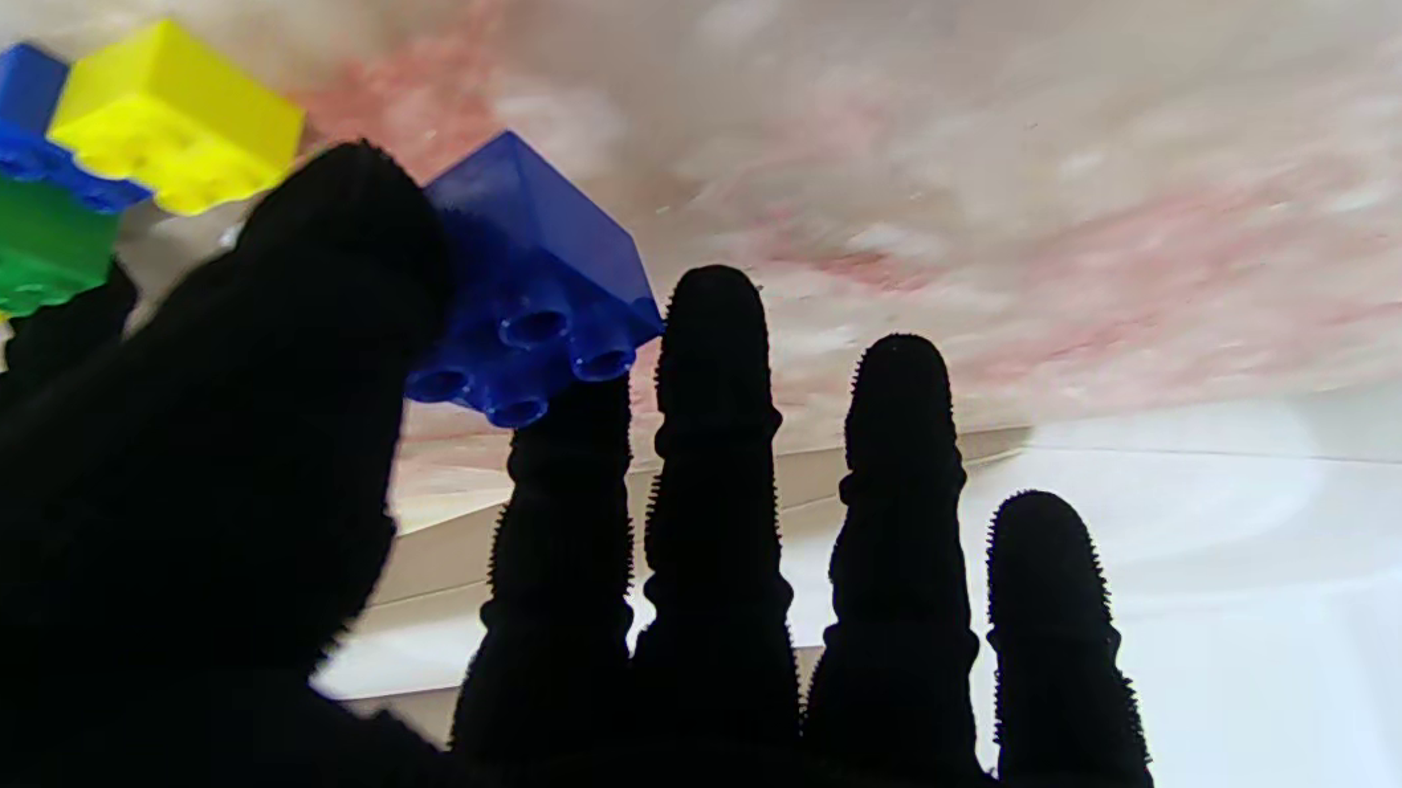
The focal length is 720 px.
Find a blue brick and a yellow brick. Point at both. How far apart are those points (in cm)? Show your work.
Blue brick: at (555, 310), depth ≈ 9.8 cm
Yellow brick: at (174, 125), depth ≈ 15.0 cm
Gap across the image ≈ 10.0 cm
Depth gap = 15.0 − 9.8 = 5.2 cm
Total distance = √(gap across the image² + depth gap²) = √(10.0² + 5.2²) = 11.3 cm
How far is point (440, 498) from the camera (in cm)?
59.4
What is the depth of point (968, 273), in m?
0.26
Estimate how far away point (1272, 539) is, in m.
0.38
